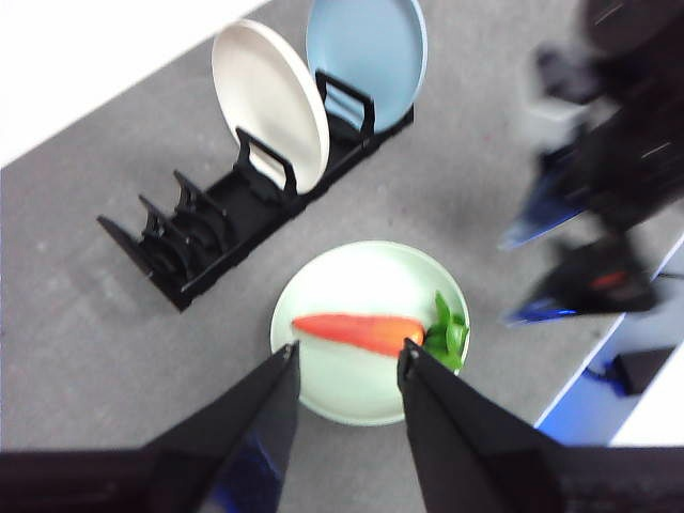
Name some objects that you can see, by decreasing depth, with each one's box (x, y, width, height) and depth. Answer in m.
1. blue plate: [307, 0, 121, 133], 0.615 m
2. white plate: [212, 20, 117, 173], 0.581 m
3. black dish rack: [97, 72, 317, 239], 0.571 m
4. white plate: [270, 242, 199, 183], 0.485 m
5. orange toy carrot: [292, 313, 132, 44], 0.483 m

